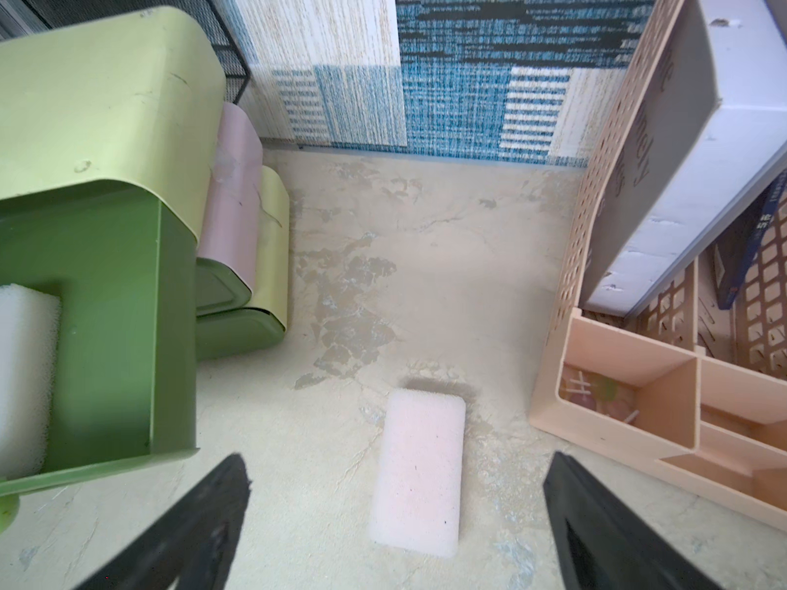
Should a rope on the sponge at (x=15, y=359) be pulled rightwards to centre it in the frame?
yes
If the two vertical halves of the frame changed places, would the sponge at (x=15, y=359) be found to the right of the centre line?
yes
